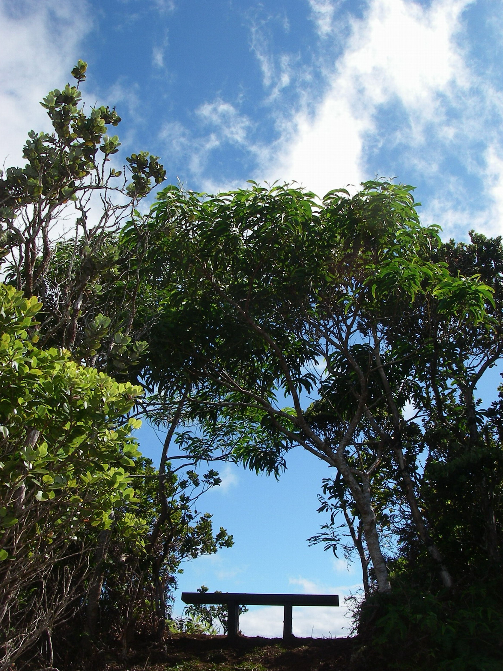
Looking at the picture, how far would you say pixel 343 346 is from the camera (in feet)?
32.9

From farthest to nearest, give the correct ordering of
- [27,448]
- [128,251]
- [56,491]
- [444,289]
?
[444,289] > [128,251] > [56,491] > [27,448]

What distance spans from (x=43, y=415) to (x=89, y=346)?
1.08 m

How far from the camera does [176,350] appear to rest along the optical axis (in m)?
9.82

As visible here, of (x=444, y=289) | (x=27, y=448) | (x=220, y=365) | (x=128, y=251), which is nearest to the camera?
(x=27, y=448)

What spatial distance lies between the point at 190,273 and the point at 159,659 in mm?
6903

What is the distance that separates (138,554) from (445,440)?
613cm

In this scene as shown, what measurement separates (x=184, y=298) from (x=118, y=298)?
125 centimetres

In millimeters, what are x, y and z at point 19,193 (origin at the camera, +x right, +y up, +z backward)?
(-2319, 1423, -5513)

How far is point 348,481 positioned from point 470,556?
2677 millimetres

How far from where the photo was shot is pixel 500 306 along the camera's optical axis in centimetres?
1212

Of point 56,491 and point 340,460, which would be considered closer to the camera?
point 56,491

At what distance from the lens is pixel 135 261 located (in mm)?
10260

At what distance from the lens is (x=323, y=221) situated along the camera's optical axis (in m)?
9.99

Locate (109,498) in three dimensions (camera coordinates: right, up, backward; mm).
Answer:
(-1197, -1376, -4643)

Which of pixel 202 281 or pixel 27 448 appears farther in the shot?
pixel 202 281

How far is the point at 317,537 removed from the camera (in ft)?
36.4

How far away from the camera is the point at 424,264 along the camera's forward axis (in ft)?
31.5

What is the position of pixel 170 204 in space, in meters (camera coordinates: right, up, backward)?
(-1.35, 2.17, -9.13)

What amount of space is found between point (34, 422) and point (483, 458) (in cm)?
726

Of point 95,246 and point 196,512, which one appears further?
point 196,512

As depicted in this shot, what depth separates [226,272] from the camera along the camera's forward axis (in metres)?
10.1

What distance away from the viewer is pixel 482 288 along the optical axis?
27.5 ft
